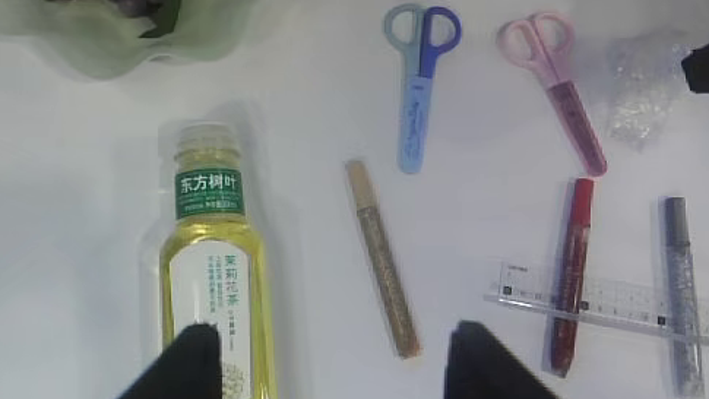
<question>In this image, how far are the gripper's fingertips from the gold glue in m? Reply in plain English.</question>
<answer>The gold glue sits 0.337 m from the gripper's fingertips.</answer>
